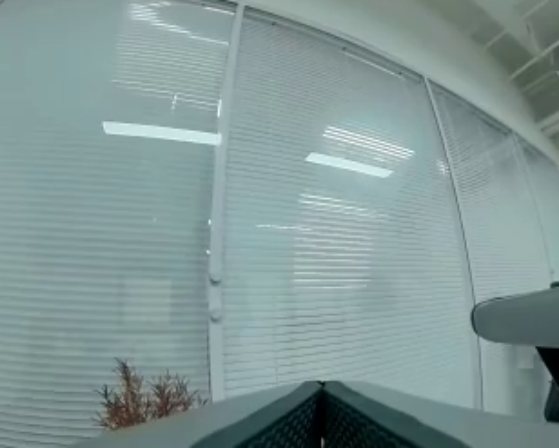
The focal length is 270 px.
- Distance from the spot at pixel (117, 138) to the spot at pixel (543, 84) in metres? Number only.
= 4.076
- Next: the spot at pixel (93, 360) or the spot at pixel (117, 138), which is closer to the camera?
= spot at pixel (93, 360)
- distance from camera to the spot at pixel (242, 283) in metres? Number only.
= 0.723
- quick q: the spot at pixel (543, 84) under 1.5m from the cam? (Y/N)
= N
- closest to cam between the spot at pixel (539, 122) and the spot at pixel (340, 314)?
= spot at pixel (340, 314)
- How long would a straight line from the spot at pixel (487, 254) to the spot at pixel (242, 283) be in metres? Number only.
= 1.189
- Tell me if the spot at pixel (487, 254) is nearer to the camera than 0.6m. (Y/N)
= N
